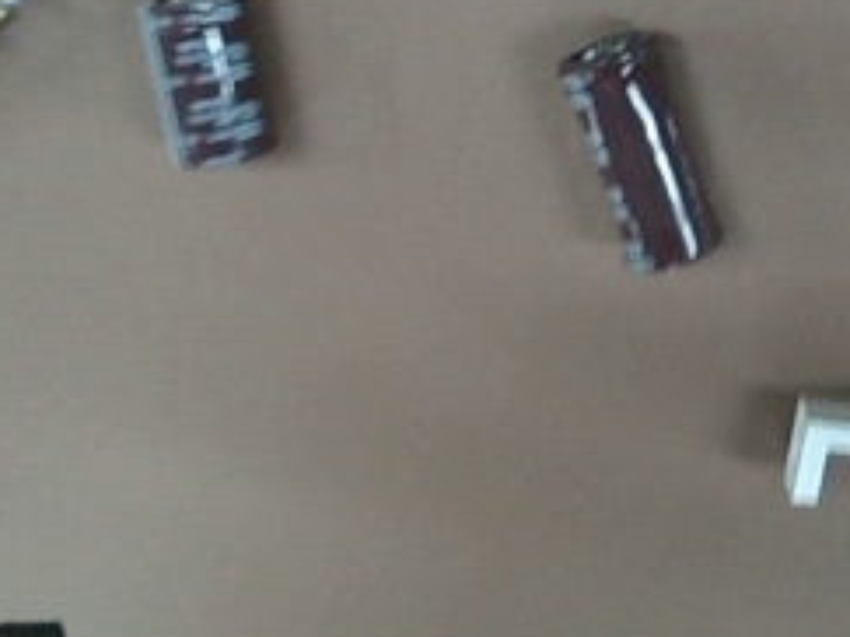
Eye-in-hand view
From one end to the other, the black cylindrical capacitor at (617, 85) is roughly seven centimetres.
